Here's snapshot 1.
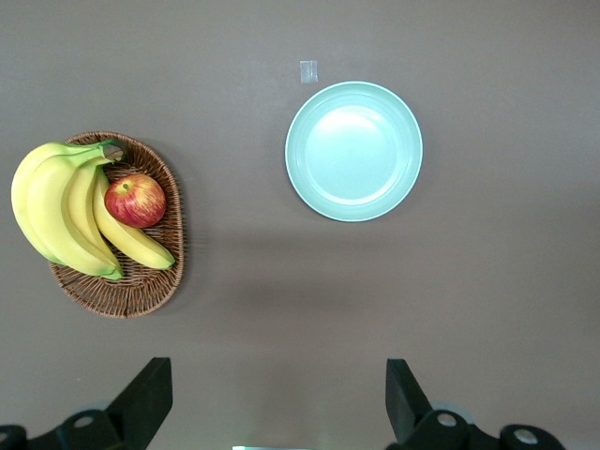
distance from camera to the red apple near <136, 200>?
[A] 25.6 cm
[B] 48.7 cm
B
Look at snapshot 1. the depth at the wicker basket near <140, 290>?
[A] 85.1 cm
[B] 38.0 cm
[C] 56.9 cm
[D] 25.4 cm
C
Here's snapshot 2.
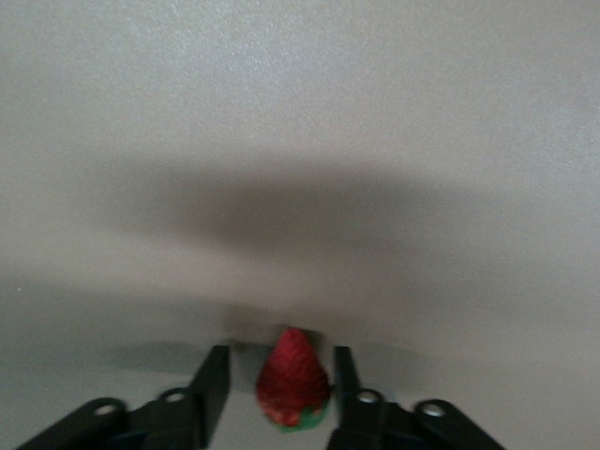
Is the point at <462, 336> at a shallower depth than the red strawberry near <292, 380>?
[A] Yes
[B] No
B
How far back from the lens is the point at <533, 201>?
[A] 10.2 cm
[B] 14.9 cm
B
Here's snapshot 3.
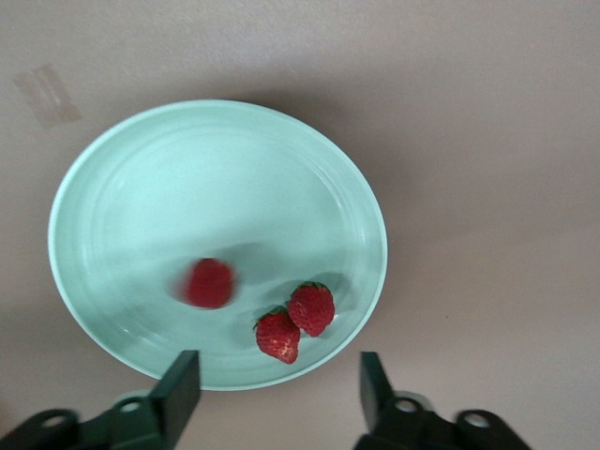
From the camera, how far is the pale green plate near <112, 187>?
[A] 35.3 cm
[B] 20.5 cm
B
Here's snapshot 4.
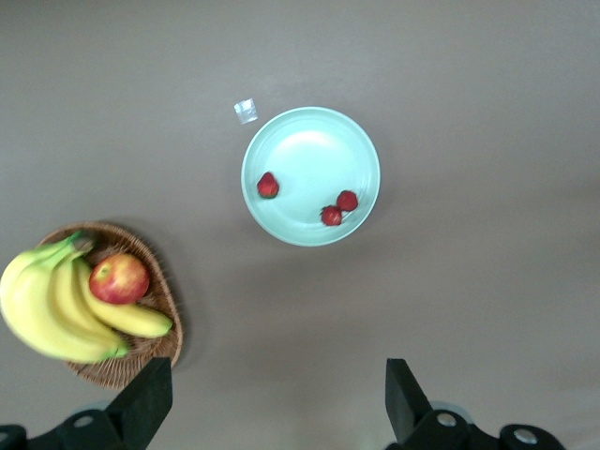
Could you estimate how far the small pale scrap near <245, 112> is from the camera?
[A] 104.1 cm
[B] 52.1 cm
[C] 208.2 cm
B
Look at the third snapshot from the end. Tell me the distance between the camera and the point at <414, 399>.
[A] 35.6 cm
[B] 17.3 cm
B
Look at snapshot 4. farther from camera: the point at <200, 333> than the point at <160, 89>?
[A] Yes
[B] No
A
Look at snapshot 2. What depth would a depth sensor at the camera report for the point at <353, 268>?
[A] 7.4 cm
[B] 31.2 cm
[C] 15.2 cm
C
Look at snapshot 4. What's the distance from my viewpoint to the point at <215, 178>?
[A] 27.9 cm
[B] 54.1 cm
B
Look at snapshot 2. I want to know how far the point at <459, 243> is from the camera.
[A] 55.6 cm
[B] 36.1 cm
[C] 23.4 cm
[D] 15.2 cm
D
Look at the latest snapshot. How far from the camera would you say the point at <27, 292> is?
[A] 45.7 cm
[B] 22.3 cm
A
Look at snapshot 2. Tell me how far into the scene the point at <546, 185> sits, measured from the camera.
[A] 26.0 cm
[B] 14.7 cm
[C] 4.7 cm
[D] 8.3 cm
B
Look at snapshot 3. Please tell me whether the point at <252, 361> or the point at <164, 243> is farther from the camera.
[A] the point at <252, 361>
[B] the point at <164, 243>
A
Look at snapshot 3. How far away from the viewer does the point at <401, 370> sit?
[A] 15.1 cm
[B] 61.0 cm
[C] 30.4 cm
C
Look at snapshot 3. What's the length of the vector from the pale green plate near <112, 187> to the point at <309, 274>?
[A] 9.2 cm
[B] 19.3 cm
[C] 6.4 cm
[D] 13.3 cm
D
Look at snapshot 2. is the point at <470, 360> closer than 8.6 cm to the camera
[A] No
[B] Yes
A
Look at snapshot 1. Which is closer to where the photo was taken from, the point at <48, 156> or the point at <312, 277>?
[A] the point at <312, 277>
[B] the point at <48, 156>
B
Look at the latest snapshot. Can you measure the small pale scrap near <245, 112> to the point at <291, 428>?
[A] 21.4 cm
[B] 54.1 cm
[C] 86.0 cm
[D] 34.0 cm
B
